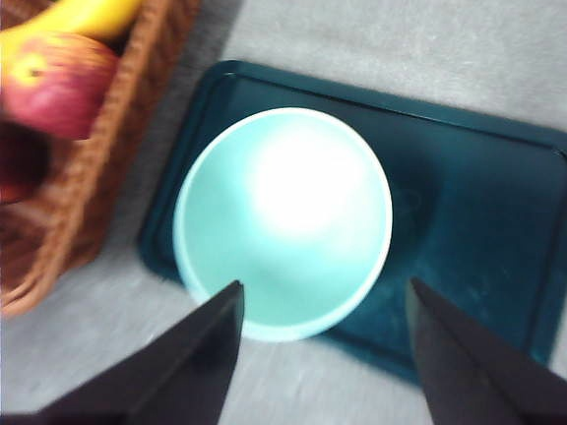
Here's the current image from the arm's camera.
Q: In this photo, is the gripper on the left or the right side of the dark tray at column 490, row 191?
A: left
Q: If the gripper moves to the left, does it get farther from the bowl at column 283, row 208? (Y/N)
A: N
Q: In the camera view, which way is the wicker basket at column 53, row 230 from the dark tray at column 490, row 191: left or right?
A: left
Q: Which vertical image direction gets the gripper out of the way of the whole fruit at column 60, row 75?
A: down
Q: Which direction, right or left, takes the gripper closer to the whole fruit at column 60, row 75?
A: left
